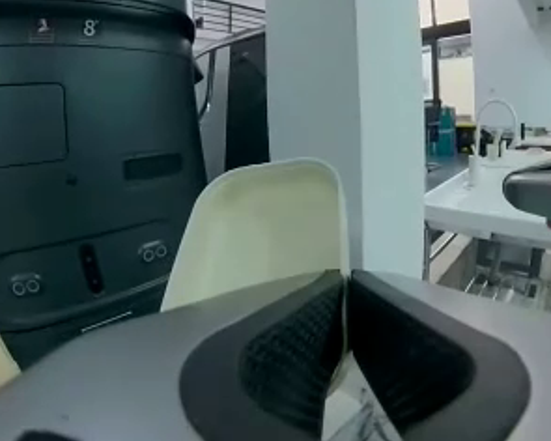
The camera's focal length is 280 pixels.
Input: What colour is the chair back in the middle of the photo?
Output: The chair back is a pale cream colour.
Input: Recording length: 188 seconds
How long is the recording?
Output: 188 seconds
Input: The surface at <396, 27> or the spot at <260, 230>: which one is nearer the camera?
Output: spot at <260, 230>
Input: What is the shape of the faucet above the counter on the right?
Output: A curved, upside-down U
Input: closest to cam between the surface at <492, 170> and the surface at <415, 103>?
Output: surface at <415, 103>
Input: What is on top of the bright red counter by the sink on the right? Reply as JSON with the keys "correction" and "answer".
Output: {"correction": "The counter is white, not bright red.", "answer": "A faucet with a curved neck stands on it."}
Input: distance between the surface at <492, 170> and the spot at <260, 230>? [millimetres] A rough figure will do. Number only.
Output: 1428
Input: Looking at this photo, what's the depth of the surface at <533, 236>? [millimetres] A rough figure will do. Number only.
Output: 549
